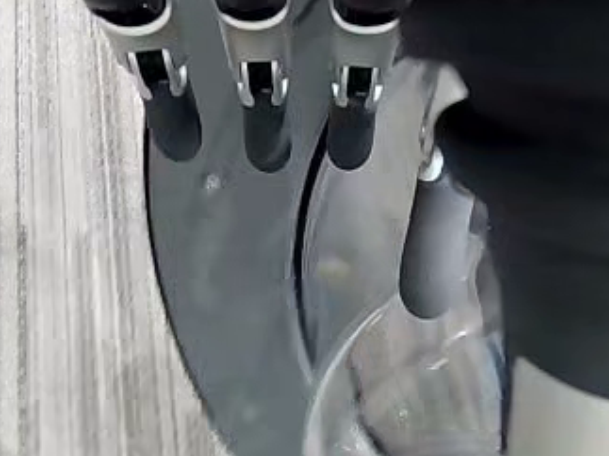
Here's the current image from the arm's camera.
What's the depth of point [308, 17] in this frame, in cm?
approximately 17.6 centimetres
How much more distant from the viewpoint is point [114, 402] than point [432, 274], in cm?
approximately 30.9 centimetres
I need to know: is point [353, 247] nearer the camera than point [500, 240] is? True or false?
false
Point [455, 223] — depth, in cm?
approximately 15.6 centimetres
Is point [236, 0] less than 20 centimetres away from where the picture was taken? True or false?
true
